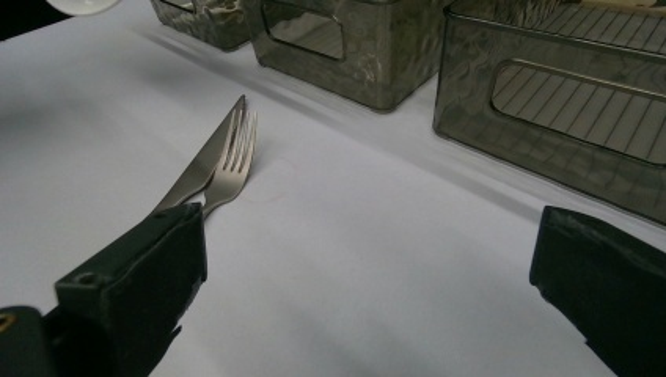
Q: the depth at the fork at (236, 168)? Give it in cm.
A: I'd say 21.7 centimetres.
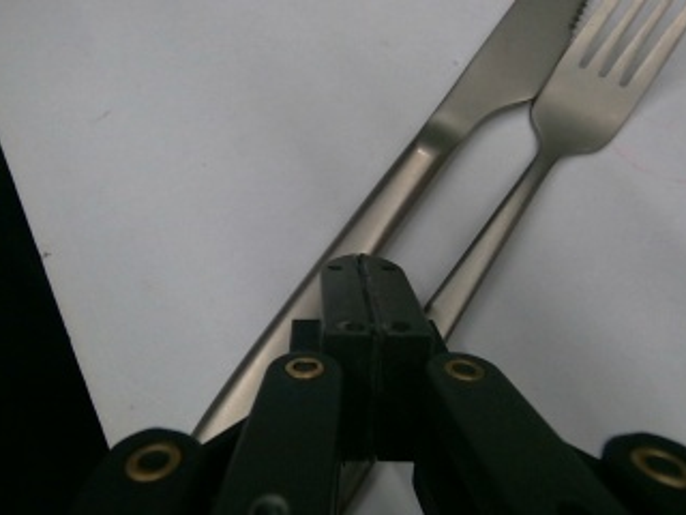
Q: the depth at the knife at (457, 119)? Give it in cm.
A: I'd say 12.6 centimetres.
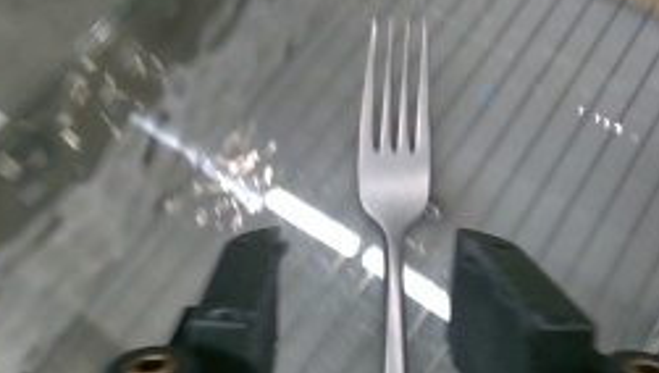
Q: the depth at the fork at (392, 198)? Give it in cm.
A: I'd say 18.5 centimetres.
